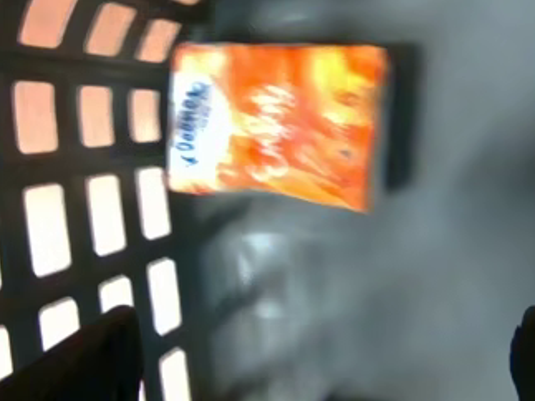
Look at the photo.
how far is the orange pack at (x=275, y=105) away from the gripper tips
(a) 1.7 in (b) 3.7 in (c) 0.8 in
(b)
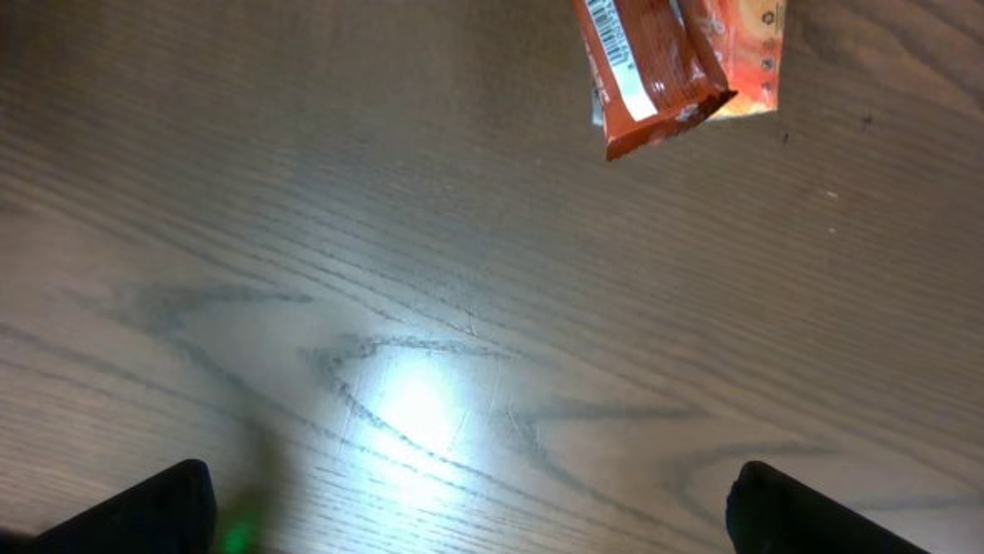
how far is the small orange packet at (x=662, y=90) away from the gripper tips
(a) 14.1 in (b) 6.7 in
(b)
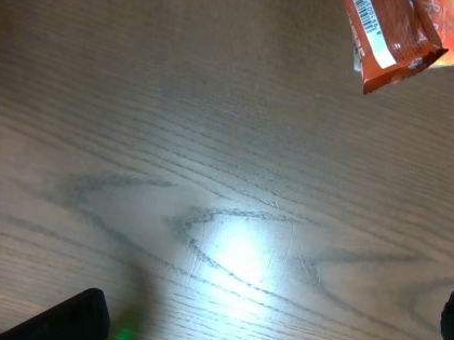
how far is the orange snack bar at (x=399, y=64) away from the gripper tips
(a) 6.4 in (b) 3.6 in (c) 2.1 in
(a)
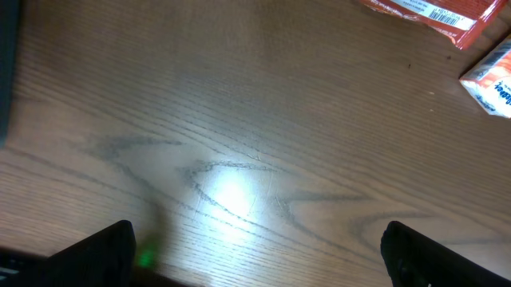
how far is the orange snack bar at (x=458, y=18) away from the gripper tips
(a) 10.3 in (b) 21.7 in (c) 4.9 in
(a)
